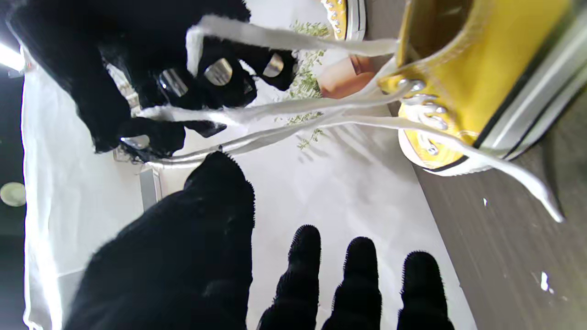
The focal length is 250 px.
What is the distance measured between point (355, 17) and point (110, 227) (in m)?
0.730

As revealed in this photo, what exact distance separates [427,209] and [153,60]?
1.392ft

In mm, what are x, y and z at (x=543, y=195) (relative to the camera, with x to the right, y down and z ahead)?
(136, 9, 129)

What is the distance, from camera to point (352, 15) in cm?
39.3

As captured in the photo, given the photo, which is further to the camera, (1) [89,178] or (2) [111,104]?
(1) [89,178]

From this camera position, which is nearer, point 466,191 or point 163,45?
point 163,45

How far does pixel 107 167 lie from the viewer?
687 mm

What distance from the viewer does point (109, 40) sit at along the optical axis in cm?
12.0

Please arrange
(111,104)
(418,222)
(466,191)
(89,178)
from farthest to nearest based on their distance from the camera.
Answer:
1. (89,178)
2. (418,222)
3. (466,191)
4. (111,104)

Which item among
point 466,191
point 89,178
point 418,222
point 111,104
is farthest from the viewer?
point 89,178

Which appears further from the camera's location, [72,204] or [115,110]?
[72,204]

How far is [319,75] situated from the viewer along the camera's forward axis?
521 millimetres

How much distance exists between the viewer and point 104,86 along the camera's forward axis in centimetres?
11.0

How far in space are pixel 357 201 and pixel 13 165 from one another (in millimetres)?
2572

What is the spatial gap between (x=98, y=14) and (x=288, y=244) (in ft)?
1.445

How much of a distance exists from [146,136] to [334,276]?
1.387 ft

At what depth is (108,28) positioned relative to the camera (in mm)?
118

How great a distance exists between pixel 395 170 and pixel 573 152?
1.114 feet

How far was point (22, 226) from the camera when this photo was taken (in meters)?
1.829

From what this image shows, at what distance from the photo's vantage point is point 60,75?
0.104 metres

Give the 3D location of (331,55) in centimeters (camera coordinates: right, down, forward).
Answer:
(9.7, -25.3, 51.7)

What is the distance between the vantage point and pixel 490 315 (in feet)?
0.852

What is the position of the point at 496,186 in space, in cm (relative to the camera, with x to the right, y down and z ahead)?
(15.1, 0.6, 17.6)
